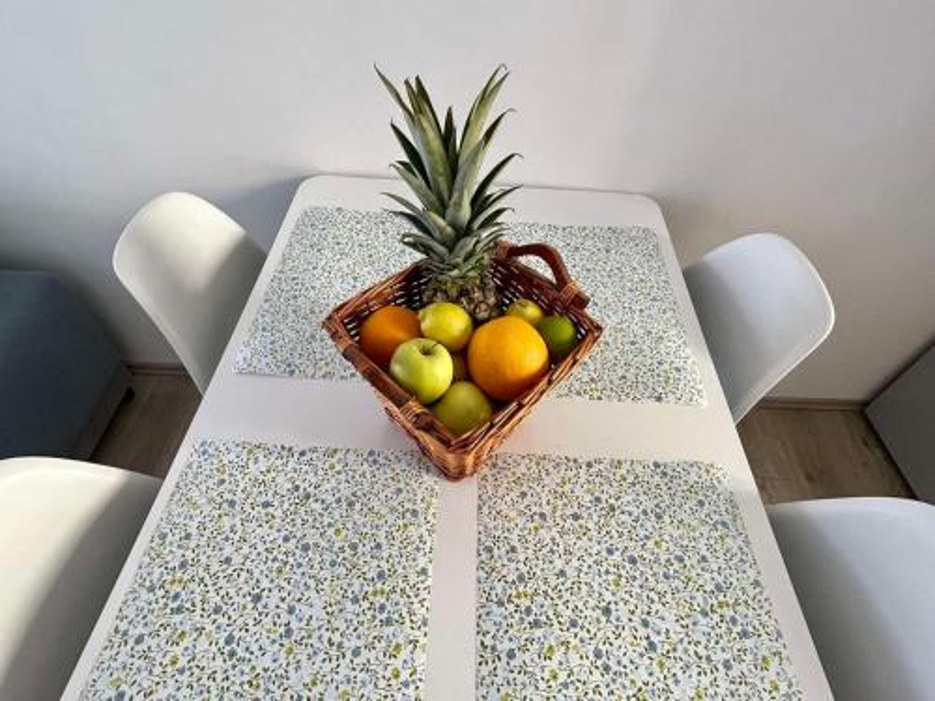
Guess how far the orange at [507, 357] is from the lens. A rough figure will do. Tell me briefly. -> 0.58 m or so.
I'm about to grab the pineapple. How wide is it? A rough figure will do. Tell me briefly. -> Around 0.14 m, I'd say.
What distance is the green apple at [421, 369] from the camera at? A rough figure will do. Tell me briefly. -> Approximately 0.57 m.
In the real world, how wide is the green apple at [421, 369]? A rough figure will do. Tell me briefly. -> I'd estimate 0.06 m.
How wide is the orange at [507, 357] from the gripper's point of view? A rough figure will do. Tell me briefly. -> I'd estimate 0.08 m.
